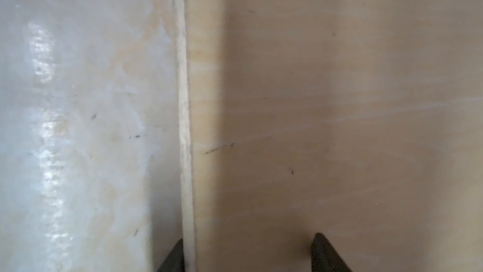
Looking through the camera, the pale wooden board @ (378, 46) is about 3.8 inches away.
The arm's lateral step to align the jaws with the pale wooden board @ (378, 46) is 2.2 inches right.
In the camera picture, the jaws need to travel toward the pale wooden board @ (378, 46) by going up.
